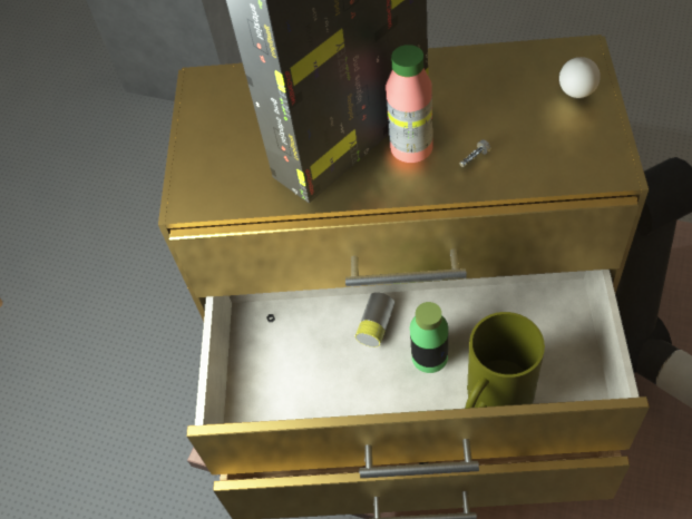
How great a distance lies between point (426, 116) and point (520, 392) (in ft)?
1.050

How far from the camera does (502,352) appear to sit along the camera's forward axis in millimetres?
995

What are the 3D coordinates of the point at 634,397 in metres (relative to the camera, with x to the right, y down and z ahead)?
(0.304, 0.145, 0.874)

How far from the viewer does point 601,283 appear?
0.975m

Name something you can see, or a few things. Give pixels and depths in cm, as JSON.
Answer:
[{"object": "mug", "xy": [504, 354], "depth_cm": 99.9}, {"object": "box", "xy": [322, 41], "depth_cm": 73.4}, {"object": "bottle", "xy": [409, 106], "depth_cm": 81.4}]

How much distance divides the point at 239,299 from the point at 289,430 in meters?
0.268

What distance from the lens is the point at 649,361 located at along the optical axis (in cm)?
128.9

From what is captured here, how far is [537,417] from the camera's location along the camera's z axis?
2.812 ft

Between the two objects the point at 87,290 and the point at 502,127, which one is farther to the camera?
the point at 87,290

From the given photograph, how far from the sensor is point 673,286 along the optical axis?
1.490m

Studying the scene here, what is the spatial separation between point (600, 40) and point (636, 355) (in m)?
0.552

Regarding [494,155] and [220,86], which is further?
[220,86]

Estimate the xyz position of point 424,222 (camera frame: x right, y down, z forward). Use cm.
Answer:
(7.9, -3.8, 85.0)

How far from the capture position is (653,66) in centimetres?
263.4

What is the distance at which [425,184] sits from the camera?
863 millimetres

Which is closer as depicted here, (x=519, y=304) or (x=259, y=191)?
(x=259, y=191)

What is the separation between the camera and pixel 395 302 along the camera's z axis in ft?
3.532

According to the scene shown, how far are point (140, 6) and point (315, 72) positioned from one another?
6.079 ft
